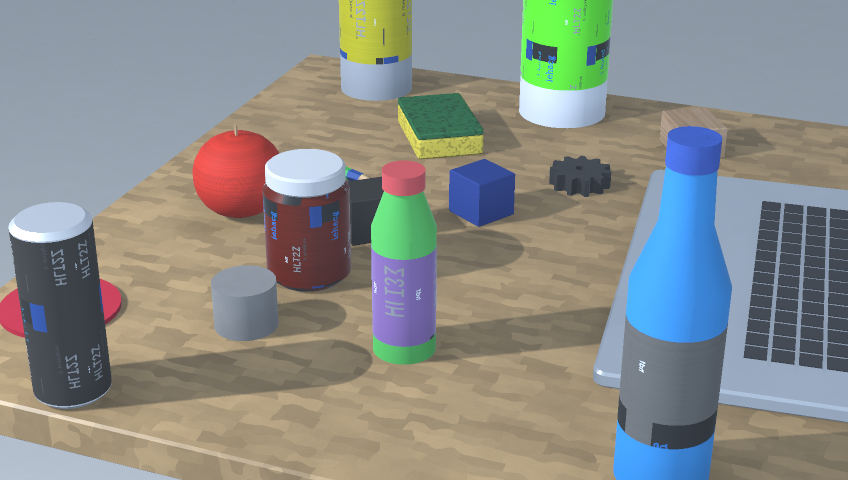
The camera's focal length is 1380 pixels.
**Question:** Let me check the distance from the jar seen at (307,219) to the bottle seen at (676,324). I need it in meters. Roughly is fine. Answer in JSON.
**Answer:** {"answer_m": 0.35}

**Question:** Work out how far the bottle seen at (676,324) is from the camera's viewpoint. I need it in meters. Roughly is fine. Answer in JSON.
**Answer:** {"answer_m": 0.79}

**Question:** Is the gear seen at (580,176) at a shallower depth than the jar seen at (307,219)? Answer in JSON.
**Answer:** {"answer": false}

